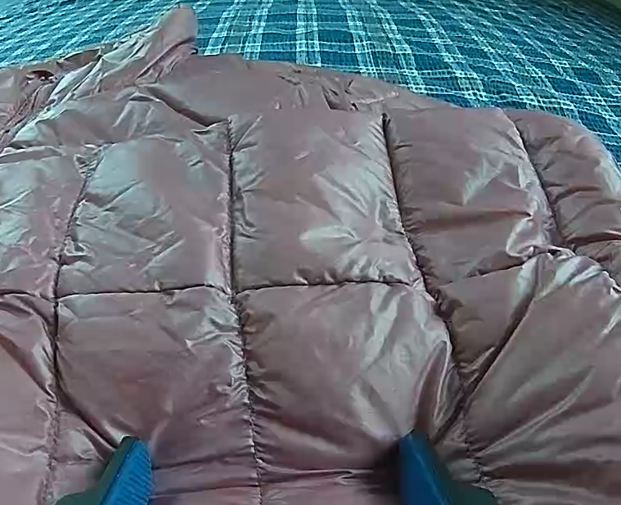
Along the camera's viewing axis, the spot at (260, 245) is 0.140 m out.
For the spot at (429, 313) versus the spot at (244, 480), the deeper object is the spot at (429, 313).
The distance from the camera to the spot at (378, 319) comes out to 0.123 m.
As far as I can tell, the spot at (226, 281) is 0.133 m from the camera.
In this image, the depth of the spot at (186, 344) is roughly 0.117 m.
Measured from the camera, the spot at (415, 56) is 0.324 m away.
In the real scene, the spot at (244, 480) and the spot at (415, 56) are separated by 0.303 m, point to point.
